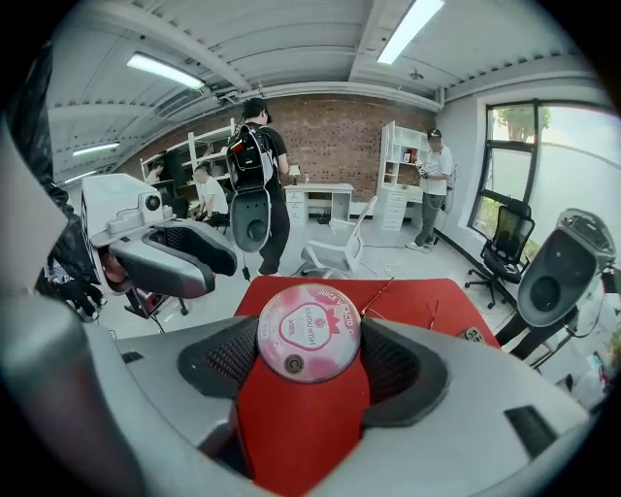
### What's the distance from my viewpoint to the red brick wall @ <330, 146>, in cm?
259.2 cm.

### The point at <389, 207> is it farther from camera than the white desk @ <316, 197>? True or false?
False.

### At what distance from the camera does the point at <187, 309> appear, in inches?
44.7 in.

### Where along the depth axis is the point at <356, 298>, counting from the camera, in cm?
33.0 cm.

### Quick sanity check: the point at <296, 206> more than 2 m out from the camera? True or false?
True.

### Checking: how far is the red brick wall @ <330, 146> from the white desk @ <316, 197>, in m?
1.092 m.

